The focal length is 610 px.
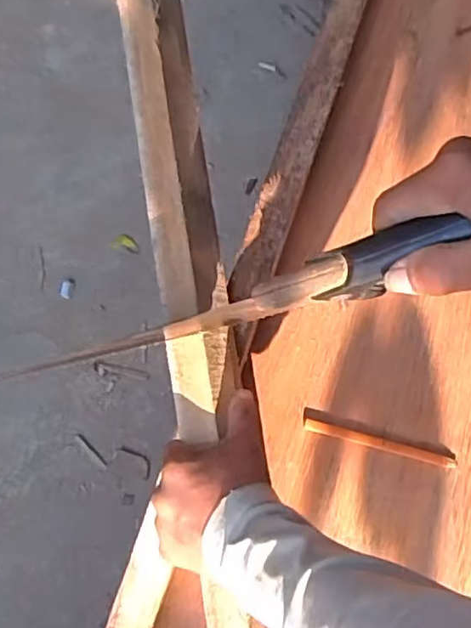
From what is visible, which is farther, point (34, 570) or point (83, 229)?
point (83, 229)

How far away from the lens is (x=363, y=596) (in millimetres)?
328

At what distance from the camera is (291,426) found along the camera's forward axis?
0.599m

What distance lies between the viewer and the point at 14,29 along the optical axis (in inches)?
51.29

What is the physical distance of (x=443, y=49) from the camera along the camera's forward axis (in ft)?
2.305

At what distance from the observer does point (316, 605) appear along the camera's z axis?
1.137ft

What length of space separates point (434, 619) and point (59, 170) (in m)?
1.138

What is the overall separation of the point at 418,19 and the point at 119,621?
69.6 cm

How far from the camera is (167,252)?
0.519 meters

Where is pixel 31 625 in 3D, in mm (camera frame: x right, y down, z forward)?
(-340, 521, 1010)

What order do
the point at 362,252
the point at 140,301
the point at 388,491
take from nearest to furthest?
the point at 362,252 → the point at 388,491 → the point at 140,301

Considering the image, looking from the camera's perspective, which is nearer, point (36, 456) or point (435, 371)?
point (435, 371)

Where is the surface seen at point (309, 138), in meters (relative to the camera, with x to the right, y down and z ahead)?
(0.074, -0.173, 0.619)

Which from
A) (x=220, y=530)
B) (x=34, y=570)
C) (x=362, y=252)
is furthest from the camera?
(x=34, y=570)

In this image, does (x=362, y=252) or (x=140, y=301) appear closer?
(x=362, y=252)

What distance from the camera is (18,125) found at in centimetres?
127.0

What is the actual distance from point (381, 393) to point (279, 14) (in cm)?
95.6

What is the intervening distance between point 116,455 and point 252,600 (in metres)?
0.723

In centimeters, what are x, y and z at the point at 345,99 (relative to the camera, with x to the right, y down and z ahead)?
(12.3, -23.7, 69.2)

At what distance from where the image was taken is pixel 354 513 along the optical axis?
58.2 centimetres

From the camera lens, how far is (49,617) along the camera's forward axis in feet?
3.314

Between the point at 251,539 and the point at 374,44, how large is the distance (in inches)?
22.05

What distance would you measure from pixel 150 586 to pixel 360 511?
209 mm
